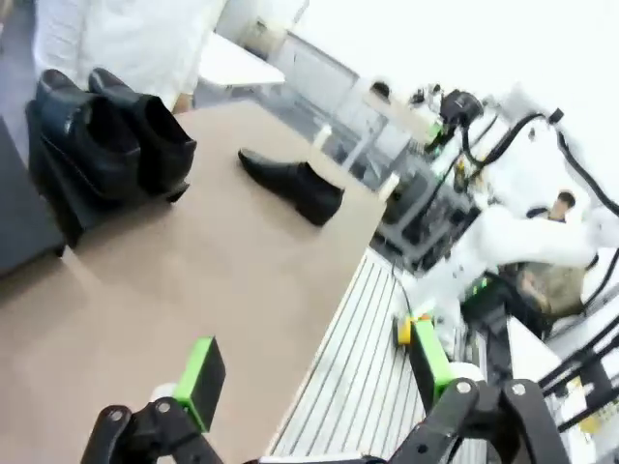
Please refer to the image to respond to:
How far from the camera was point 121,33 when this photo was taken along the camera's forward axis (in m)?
0.56

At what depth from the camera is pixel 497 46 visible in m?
3.40

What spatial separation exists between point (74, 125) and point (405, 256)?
2.87 m

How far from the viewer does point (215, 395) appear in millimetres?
134

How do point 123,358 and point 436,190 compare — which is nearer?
point 123,358

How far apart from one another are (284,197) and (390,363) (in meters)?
0.49

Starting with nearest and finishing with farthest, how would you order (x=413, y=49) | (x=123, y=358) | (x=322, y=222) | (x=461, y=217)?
(x=123, y=358), (x=322, y=222), (x=461, y=217), (x=413, y=49)

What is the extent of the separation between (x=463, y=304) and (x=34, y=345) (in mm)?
2805

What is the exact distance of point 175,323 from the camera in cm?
45.1

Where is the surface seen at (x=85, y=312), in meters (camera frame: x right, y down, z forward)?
(-0.287, 0.095, 0.380)

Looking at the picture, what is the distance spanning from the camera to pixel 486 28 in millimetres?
3347

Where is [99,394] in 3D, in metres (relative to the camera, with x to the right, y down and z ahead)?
(-0.240, 0.177, 0.321)

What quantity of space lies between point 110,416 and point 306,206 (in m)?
0.71

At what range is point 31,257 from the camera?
0.32 meters

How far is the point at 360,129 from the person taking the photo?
4.30 m

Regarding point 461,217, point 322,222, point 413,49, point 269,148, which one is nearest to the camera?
point 322,222

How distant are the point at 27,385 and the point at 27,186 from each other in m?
0.25

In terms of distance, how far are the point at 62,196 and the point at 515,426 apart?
520 mm

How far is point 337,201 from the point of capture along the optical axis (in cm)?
78.1

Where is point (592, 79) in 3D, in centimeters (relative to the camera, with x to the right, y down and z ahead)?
(359.6, -202.5, 310.8)

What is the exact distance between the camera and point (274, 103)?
158.77 inches

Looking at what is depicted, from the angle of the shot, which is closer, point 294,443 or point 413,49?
point 294,443

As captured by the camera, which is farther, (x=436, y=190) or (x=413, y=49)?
(x=413, y=49)
